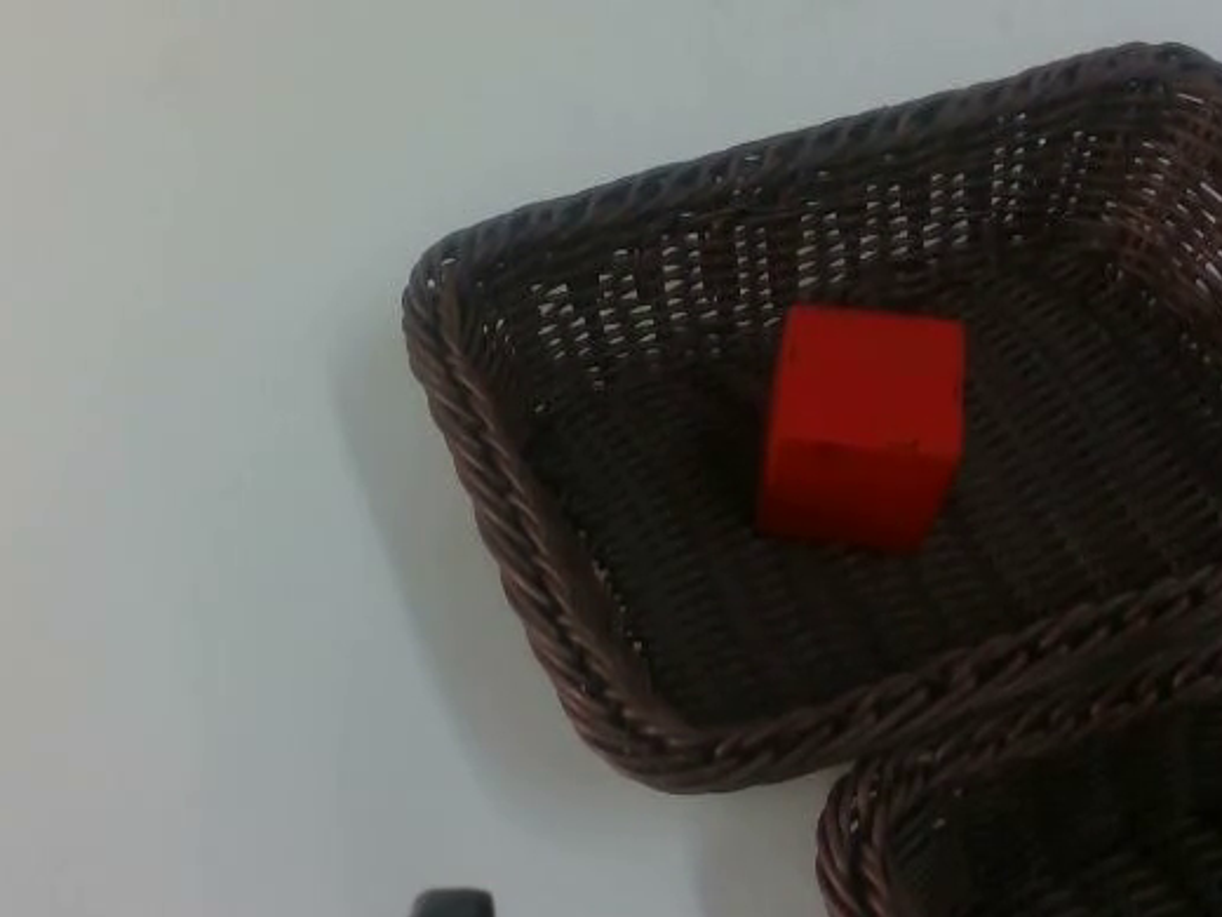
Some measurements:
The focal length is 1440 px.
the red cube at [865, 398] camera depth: 401 mm
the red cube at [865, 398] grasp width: 52 mm
